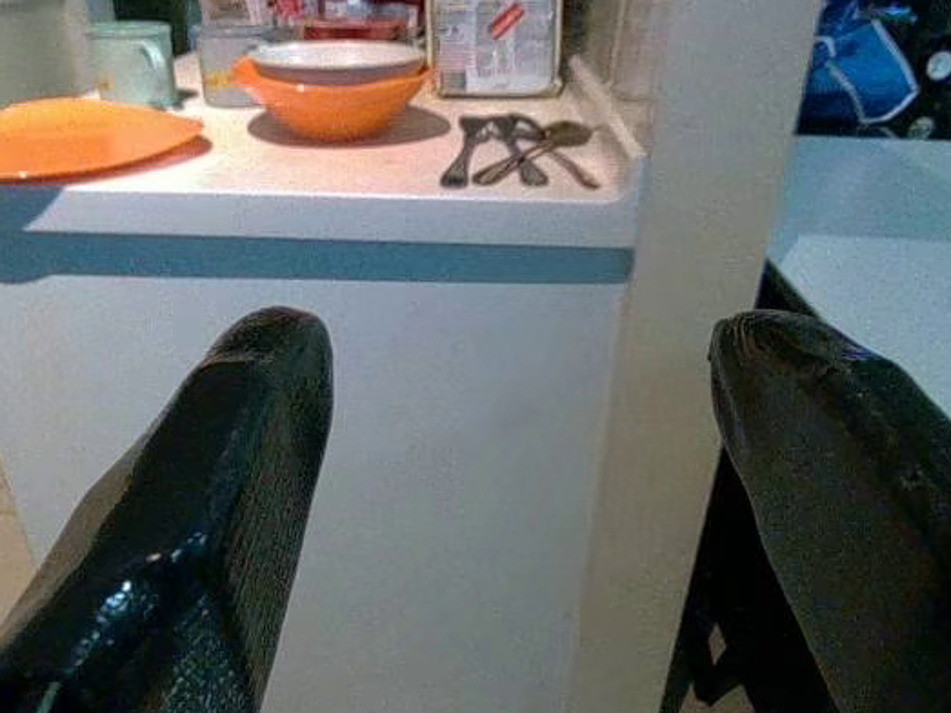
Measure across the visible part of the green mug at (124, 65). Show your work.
True size ≈ 7.5 cm
Endpoints: (95, 65), (171, 65)
Size in the image = 171 − 95 = 76 px
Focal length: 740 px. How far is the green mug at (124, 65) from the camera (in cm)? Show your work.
Depth = focal length × true size / size in the image = 740 × 7.5 / 76 = 73.0 cm
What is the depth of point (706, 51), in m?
0.47
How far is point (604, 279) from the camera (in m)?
0.56
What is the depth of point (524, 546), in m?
0.68
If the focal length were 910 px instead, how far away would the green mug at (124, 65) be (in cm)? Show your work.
Depth = focal length × true size / size in the image = 910 × 7.5 / 76 = 89.8 cm
